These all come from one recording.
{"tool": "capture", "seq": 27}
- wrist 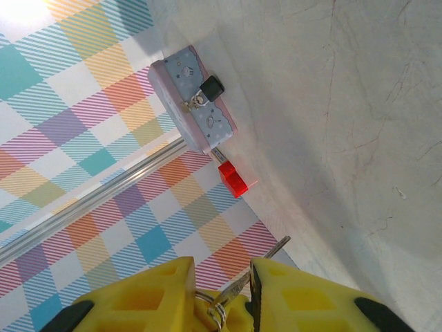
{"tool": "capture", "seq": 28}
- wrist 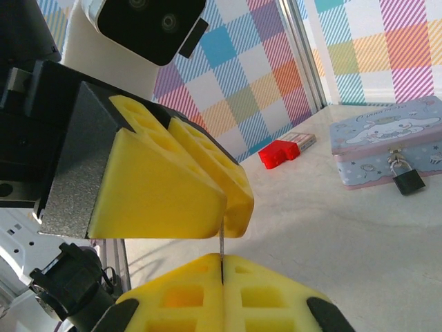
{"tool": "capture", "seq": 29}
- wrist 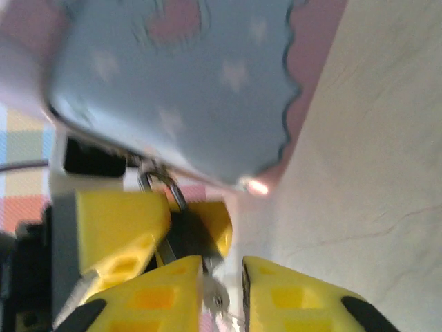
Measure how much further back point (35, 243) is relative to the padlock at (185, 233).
3.1 cm
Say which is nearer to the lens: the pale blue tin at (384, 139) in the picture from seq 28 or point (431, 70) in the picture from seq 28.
The pale blue tin at (384, 139) in the picture from seq 28
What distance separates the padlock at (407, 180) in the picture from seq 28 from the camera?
39.5 cm
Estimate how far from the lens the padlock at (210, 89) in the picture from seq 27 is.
43.0 cm
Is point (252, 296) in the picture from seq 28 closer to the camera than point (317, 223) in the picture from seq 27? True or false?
True
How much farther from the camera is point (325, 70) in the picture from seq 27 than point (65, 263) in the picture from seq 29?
11.1 cm
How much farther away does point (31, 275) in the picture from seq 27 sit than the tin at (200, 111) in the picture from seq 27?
36.1 cm
